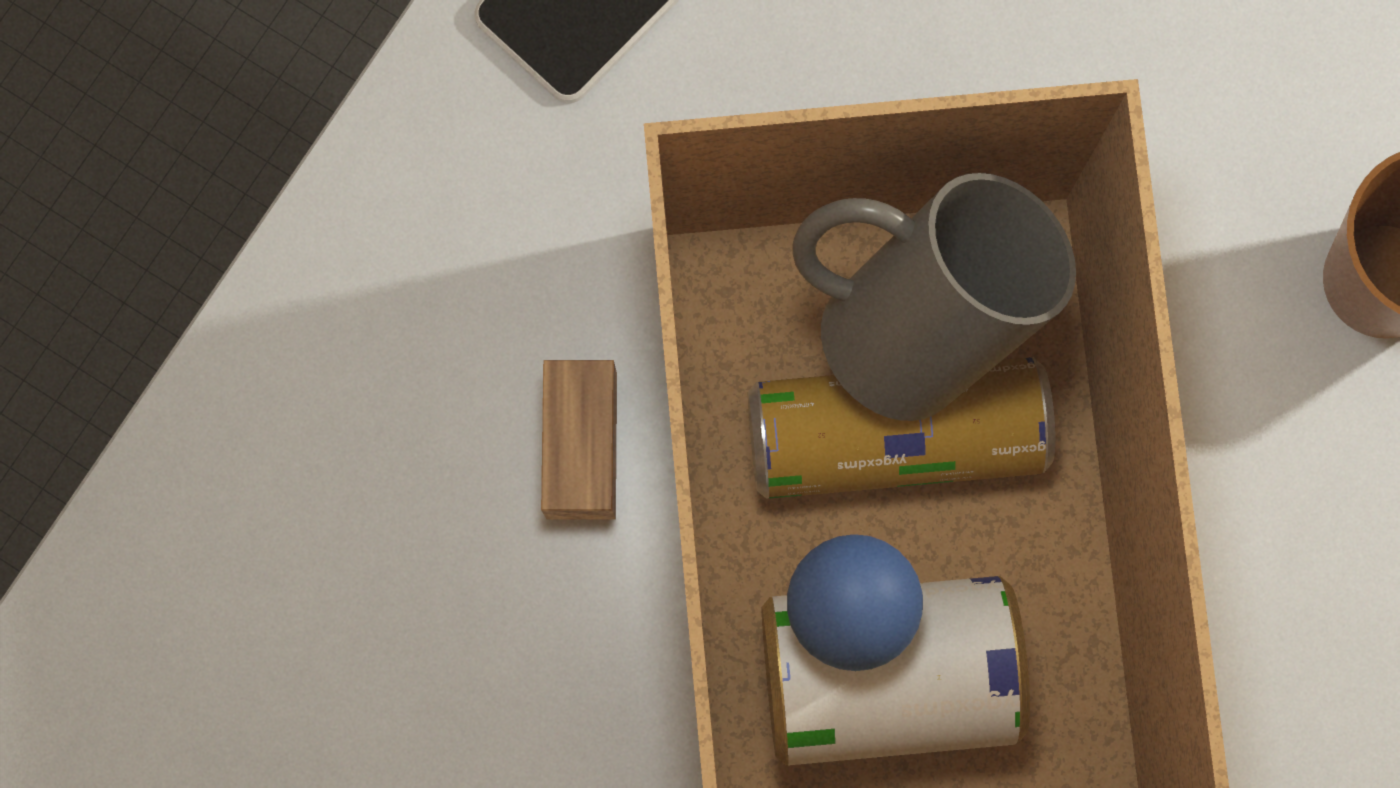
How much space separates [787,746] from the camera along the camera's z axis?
39.29 inches

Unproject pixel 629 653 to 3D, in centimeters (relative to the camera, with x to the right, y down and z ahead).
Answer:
(-3.2, 11.9, 106.8)

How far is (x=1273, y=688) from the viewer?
1062 mm

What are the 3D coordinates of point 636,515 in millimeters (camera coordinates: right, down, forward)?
(-29, 56, 1079)

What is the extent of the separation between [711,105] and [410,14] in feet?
0.500

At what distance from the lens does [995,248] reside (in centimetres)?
100.0

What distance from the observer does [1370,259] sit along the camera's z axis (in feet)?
3.585

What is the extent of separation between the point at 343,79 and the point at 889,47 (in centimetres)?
80.4

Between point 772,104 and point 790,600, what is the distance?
0.885ft

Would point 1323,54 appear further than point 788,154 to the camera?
Yes

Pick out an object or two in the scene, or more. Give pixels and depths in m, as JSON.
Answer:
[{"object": "ball", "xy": [854, 602], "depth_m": 0.943}, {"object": "mug", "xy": [914, 303], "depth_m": 0.952}]

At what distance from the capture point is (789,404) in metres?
1.033

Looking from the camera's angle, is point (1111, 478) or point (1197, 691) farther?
point (1111, 478)

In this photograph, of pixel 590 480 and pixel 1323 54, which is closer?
pixel 590 480

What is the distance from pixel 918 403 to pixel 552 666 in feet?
0.699

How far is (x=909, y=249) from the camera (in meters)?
0.951

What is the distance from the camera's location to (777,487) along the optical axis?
1039mm

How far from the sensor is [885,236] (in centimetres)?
109.8
